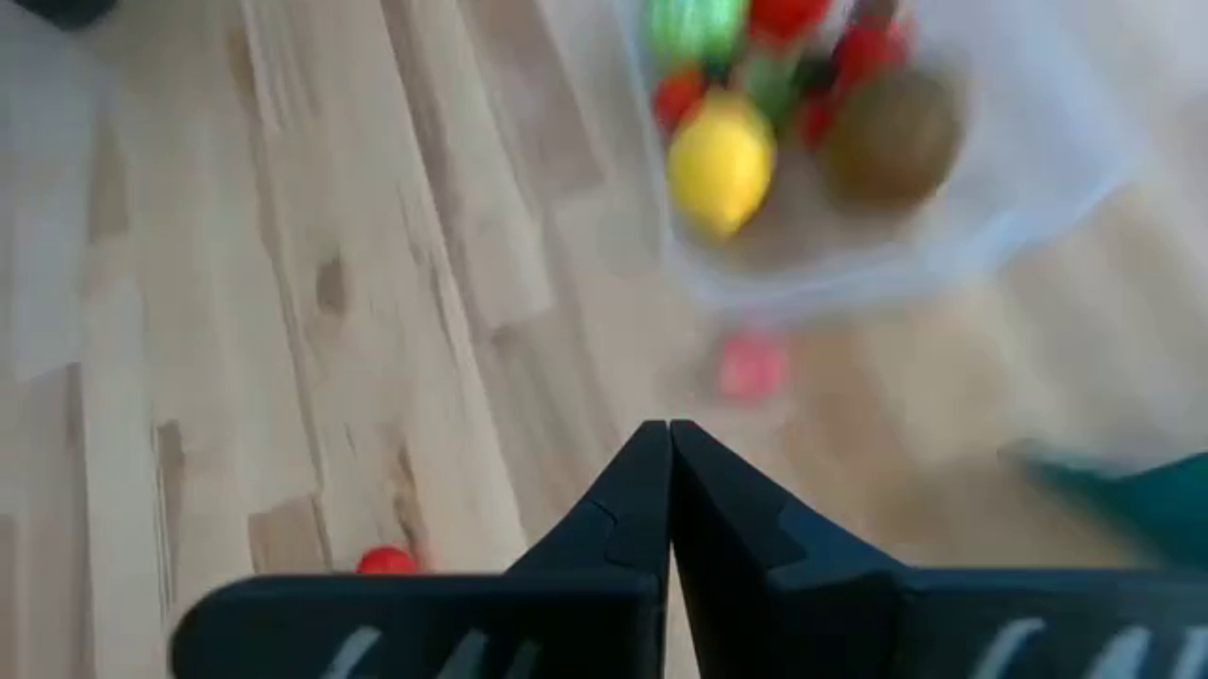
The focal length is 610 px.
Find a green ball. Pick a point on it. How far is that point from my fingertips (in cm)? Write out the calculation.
Where the fingertips would meet: pixel (666, 447), depth ≈ 10.9 cm
Green ball: pixel (676, 44), depth ≈ 28.3 cm
Ahead = object depth - fingertip depth = 28.3 - 10.9 = 17.4 cm
Right of the fingertips ≈ 2.2 cm
Down from the fingertips ≈ -15.9 cm
Straight-line distance = √(ahead² + right² + down²) = √(17.4² + 2.2² + (-15.9)²) = 23.7 cm
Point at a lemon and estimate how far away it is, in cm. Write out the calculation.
Position in the image: (723, 144)
Opposite edges: (679, 129), (763, 196)
Span in pixels = √((763 - 679)² + (196 - 129)²) = 107 px
Physical span ≈ 4.6 cm
Depth = focal length · physical span / span in pixels = 610 · 4.6 / 107 = 26.2 cm
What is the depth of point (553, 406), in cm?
29.6
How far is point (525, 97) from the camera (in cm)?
33.5
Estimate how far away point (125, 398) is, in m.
0.332
